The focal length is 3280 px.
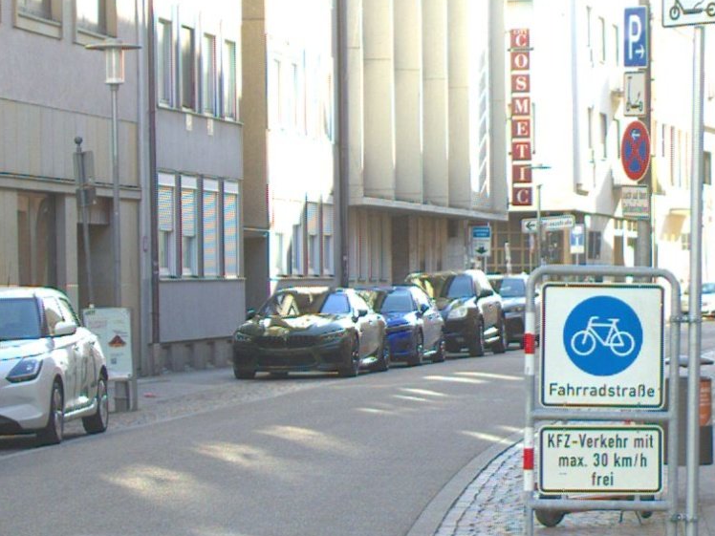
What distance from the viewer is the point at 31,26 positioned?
141ft

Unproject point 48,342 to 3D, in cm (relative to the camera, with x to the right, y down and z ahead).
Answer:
(-286, 68, 3018)

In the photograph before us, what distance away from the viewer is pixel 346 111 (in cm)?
6450

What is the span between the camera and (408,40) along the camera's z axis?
232ft

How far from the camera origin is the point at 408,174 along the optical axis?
7059cm

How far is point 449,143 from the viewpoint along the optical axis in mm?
74132

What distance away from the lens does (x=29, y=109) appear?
42814 mm

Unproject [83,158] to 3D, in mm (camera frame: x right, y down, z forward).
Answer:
(-3783, -1515, 45273)

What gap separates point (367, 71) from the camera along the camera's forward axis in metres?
66.4

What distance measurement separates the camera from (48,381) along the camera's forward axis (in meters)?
29.7

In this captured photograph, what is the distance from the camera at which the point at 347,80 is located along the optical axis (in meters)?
64.6
